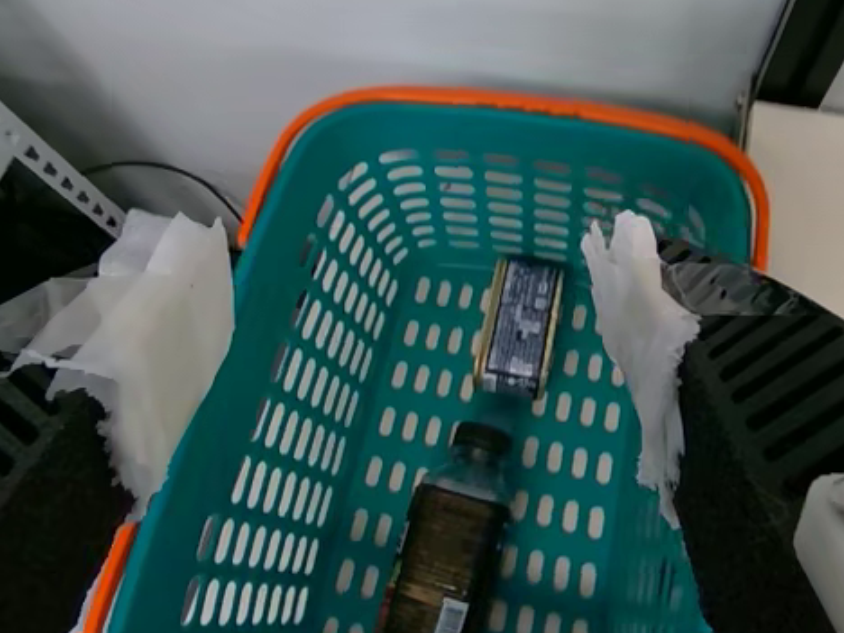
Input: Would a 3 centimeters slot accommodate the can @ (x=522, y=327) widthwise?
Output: No
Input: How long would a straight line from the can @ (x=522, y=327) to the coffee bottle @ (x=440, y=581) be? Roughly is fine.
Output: Around 17 centimeters
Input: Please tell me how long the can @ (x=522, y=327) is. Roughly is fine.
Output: Around 10 centimeters
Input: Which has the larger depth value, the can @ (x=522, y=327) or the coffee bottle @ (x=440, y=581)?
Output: The can
